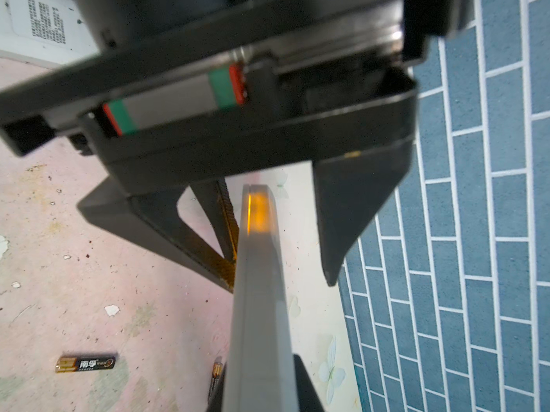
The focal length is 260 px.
Find out if pixel x=134, y=345 is farther than 60 centimeters from the camera
Answer yes or no.
no
Identify the one closer to the camera: pixel x=545, y=336 or pixel x=73, y=113.
pixel x=73, y=113
How far do you reckon pixel x=134, y=345 is from pixel x=478, y=48? Measure in cm. Digits only.
53
Distance of pixel x=539, y=168 from the lens? Measure in cm. Digits only.
37
Give me the direct distance from pixel x=73, y=113 to pixel x=545, y=336. Measure in cm. Digits only.
60
